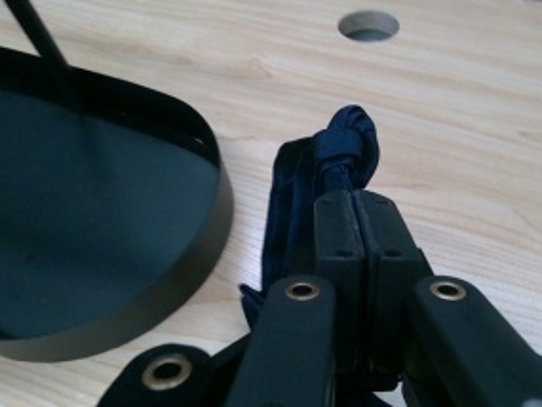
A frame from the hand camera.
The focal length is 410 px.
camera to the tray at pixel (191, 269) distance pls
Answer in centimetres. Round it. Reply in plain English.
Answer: From the lens, the tray at pixel (191, 269) is about 19 cm away.
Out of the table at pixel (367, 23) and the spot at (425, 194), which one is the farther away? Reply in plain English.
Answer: Of the pair the table at pixel (367, 23) and the spot at (425, 194), the one farther out is the table at pixel (367, 23).
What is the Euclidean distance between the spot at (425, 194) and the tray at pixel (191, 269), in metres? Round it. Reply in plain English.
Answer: The Euclidean distance from the spot at (425, 194) to the tray at pixel (191, 269) measures 0.13 m.
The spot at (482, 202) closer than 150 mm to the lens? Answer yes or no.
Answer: No.
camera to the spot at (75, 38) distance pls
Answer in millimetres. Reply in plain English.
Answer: The distance from the camera to the spot at (75, 38) is 369 mm.
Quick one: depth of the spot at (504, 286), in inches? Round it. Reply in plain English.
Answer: The spot at (504, 286) sits 7 in from the camera.
